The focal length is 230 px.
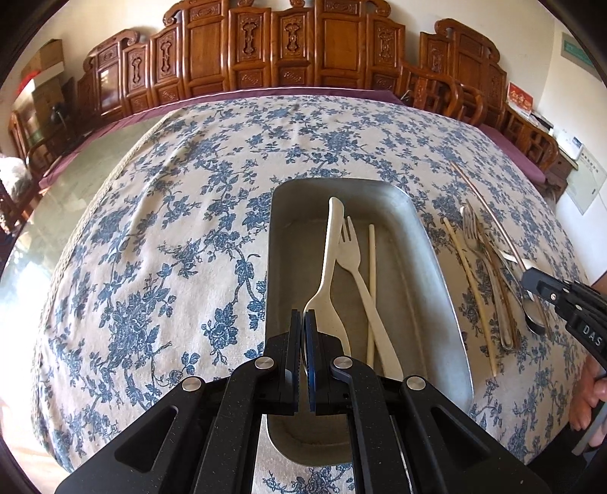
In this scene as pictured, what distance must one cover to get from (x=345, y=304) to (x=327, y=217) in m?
0.090

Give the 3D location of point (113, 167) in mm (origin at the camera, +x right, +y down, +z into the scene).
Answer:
(-392, -188, 335)

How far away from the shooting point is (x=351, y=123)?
1.323 feet

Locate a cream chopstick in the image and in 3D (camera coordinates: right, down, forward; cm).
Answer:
(372,266), at (6.3, 0.7, 20.6)

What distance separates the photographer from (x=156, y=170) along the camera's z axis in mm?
305

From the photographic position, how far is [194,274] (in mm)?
202

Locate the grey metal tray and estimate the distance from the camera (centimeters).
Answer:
(408, 253), 19.8 centimeters

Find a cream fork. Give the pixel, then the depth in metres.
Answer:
(351, 251), 0.209 metres

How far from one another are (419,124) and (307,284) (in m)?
0.506

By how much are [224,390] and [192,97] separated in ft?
4.582

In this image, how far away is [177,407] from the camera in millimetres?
54

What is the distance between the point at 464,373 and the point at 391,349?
0.061 m

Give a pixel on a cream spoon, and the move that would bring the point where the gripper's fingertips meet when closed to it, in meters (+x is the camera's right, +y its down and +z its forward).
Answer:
(330,262), offset (0.019, -0.032, 0.030)

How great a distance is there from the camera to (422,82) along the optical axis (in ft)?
2.304

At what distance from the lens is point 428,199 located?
0.274m

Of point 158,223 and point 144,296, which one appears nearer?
point 144,296

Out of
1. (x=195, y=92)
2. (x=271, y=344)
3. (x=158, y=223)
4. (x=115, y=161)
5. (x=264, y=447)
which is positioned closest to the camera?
(x=271, y=344)

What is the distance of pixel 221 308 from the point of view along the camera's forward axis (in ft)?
0.603

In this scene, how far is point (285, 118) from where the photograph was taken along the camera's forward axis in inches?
16.00

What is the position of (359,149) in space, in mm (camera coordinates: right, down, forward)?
(91, -175, 338)

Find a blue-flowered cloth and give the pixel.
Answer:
[171,228]

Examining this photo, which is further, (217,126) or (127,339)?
(217,126)
